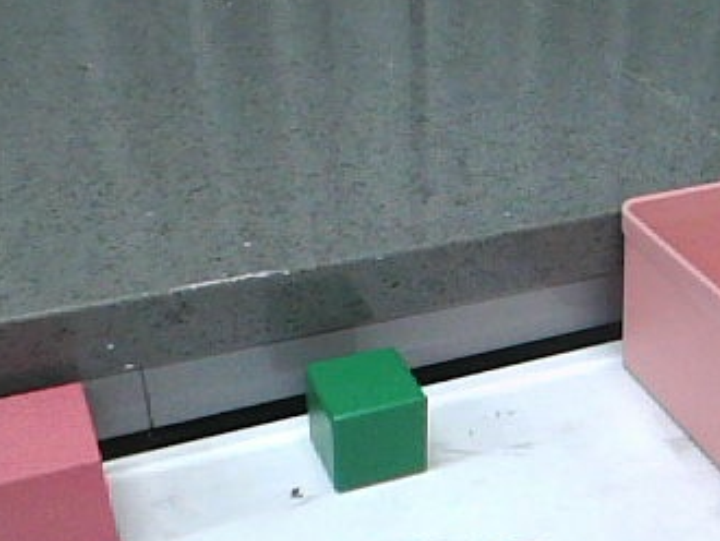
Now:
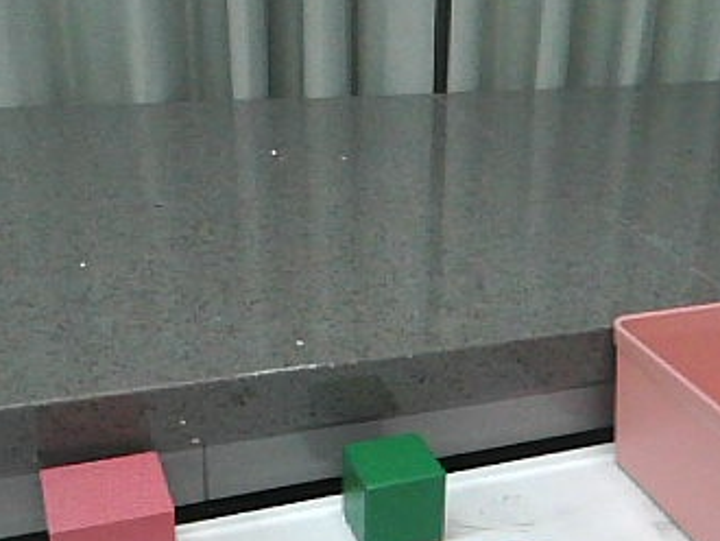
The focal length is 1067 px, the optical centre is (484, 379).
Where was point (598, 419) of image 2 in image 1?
[603, 314]
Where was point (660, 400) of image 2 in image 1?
[673, 298]
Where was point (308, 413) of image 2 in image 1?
[262, 328]
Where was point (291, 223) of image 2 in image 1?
[240, 86]
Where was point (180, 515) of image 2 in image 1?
[116, 453]
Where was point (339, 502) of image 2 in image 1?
[305, 425]
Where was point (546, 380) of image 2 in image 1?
[541, 275]
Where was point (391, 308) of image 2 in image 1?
[357, 193]
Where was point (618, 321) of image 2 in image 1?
[626, 205]
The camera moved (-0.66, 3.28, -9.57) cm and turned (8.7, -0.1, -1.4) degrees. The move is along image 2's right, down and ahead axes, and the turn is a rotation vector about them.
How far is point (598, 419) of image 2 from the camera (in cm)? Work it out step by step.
In image 1: (603, 314)
Lens distortion: small
Without the rotation = (603, 314) rotated by (-8.7, 0.1, 1.4) degrees = (605, 479)
Parallax in y = 479 - 419 = 60 px
Pixels from centre = 479 - 379 = 100 px
Depth = (focal length * move down - pixels from centre * move ahead) / parallax = (1067 * 3.28 - 100 * (-9.57)) / 60 = (3499.76 - (-957)) / 60 = 4456.76 / 60 = 74.3 cm
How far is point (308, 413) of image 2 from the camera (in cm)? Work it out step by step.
In image 1: (262, 328)
Lens distortion: small
Without the rotation = (262, 328) rotated by (-8.7, 0.1, 1.4) degrees = (262, 485)
Parallax in y = 485 - 413 = 72 px
Pixels from centre = 485 - 379 = 106 px
Depth = (focal length * move down - pixels from centre * move ahead) / parallax = (1067 * 3.28 - 106 * (-9.57)) / 72 = (3499.76 - (-1014.42)) / 72 = 4514.18 / 72 = 62.7 cm
